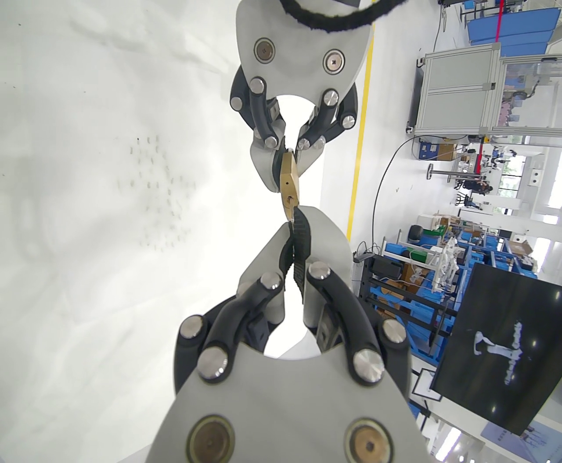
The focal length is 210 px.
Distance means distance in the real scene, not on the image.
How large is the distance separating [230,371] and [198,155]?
0.283 meters

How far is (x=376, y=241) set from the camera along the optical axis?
9.115ft

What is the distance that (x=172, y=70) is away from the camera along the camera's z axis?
0.242 m

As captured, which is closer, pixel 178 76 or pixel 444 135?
pixel 178 76

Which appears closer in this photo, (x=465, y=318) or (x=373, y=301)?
(x=465, y=318)

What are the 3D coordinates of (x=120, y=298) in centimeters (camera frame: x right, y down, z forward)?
(-21.2, 9.9, 25.5)

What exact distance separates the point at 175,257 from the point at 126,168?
5.18 inches

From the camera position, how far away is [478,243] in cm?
474.3

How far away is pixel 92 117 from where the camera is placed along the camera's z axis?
0.201m

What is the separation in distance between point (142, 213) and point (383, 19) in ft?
8.929

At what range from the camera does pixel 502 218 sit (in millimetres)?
5288

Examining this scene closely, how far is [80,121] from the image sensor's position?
19.5cm

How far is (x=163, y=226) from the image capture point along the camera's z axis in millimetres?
274

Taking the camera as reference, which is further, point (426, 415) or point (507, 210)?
point (507, 210)

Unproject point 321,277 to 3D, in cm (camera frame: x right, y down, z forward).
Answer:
(1.5, 2.3, 8.6)

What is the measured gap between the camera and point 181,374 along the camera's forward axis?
6.7cm

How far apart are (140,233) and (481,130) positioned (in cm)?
333.8
